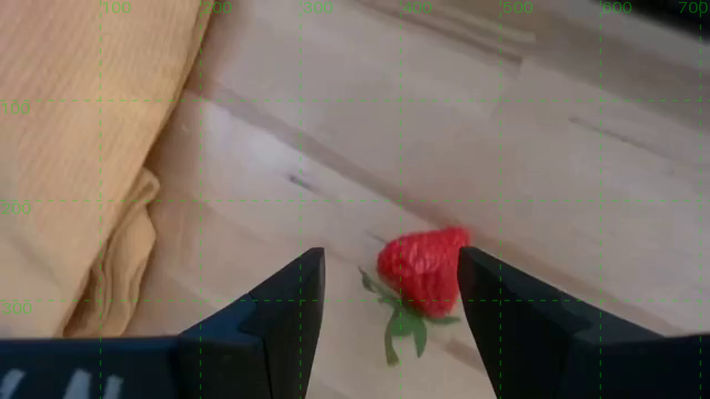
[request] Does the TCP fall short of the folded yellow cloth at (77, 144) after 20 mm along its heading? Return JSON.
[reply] {"value": true}
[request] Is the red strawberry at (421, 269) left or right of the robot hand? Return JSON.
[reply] {"value": "right"}
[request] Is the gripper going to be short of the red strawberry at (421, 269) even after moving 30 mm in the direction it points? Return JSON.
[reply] {"value": false}
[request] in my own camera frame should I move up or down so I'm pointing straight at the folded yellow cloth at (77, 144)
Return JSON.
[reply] {"value": "up"}
